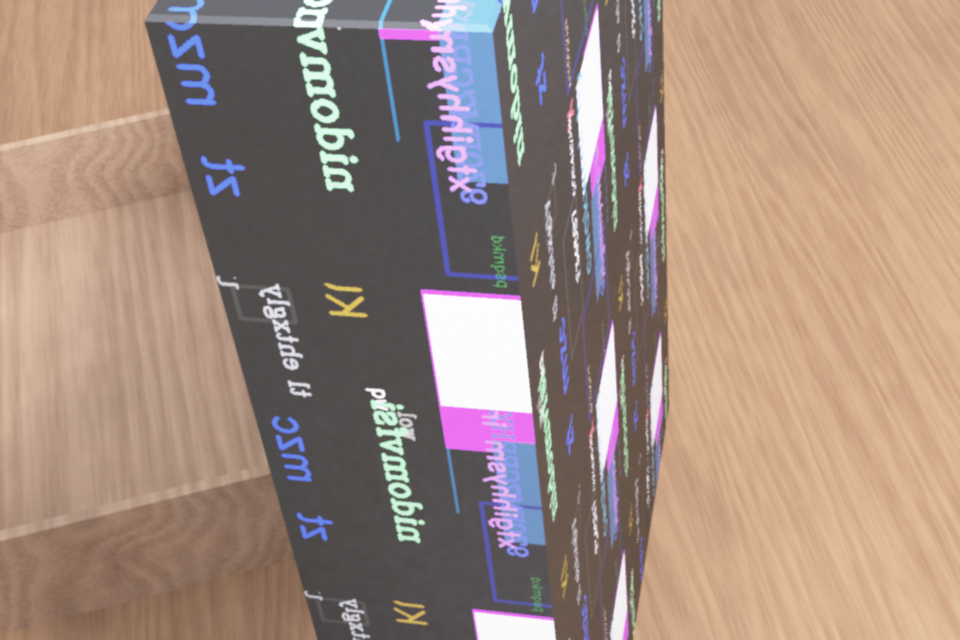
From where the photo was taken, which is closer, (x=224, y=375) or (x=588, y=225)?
(x=588, y=225)

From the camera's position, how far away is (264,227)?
25.7cm

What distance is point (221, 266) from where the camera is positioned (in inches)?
10.45

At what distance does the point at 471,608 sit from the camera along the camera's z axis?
0.32 meters

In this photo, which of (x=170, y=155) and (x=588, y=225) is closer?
(x=588, y=225)

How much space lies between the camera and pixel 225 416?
1.853 ft

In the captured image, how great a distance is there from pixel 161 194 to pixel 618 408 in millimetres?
319

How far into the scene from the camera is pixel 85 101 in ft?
2.38

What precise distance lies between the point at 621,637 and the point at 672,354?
0.487ft

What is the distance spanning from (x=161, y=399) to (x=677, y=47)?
0.29 metres

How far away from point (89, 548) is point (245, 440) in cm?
8.1

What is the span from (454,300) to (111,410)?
1.117 feet

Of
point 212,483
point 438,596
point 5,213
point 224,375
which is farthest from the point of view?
point 5,213

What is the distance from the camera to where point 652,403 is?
490mm

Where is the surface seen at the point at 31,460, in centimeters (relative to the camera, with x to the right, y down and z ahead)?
(-15.9, 5.0, 55.8)

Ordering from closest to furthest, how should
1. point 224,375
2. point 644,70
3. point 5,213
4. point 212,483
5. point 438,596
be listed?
point 438,596 → point 644,70 → point 212,483 → point 224,375 → point 5,213

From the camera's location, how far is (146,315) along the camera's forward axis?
609mm

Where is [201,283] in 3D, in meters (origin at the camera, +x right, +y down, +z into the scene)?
(-0.110, -0.014, 0.620)

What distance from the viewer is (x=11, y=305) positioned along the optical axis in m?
0.62

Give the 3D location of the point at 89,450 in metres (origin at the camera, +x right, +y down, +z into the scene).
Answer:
(-0.139, 0.046, 0.559)

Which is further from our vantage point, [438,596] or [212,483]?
[212,483]

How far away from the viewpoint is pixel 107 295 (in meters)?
0.62

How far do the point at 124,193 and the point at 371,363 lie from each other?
0.41 m
